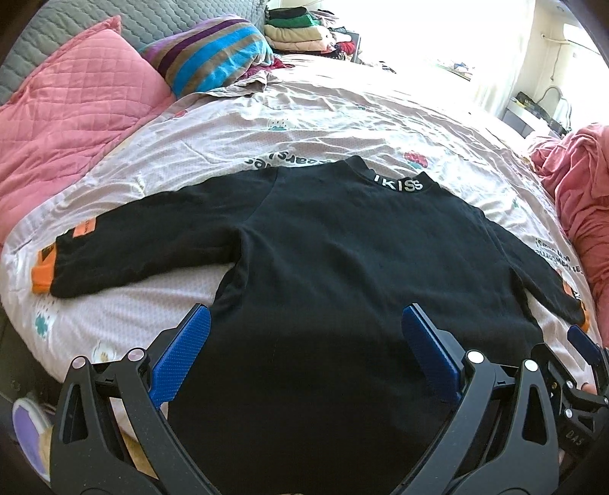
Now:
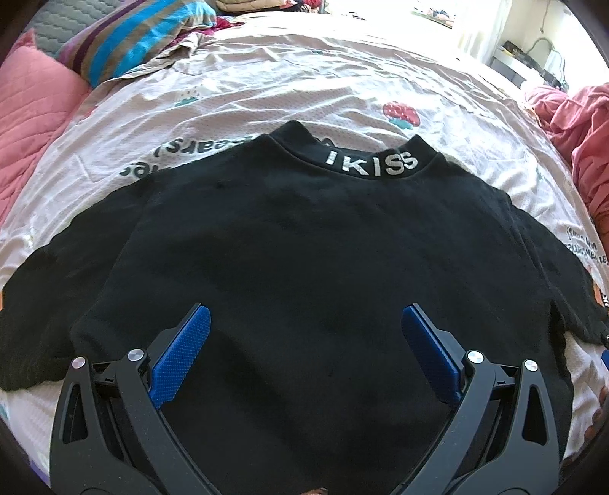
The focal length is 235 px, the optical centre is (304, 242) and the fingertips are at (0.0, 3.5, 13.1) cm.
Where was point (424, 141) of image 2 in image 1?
[428, 176]
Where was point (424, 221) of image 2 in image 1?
[424, 214]
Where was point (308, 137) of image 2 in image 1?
[364, 165]
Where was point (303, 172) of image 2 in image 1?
[362, 182]
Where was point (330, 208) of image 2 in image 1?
[376, 200]
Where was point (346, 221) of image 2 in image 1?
[384, 207]
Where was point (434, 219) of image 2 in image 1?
[430, 214]
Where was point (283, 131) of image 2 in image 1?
[352, 160]
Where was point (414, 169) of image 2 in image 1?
[420, 190]
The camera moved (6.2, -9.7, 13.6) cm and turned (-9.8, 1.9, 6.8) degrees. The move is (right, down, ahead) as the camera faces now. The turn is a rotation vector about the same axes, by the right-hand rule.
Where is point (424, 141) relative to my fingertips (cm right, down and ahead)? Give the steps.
In image 1: (428, 176)
Lens distortion: too large to triangulate
Depth by eye ~ 20.2 cm
Right of the camera ~ 12.4 cm
Down from the camera ~ -10.4 cm
From the fingertips = (right, down, depth) - fingertips = (12.4, -10.4, 20.2) - (0.0, 3.5, 13.1) = (12.4, -13.9, 7.1) cm
Between the fingers? no
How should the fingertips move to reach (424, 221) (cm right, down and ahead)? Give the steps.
In image 1: (424, 214)
Lens distortion: too large to triangulate
Depth by eye ~ 16.6 cm
Right of the camera ~ 9.5 cm
Down from the camera ~ -1.7 cm
From the fingertips = (right, down, depth) - fingertips = (9.5, -1.7, 16.6) - (0.0, 3.5, 13.1) = (9.5, -5.2, 3.5) cm
Between the fingers? no
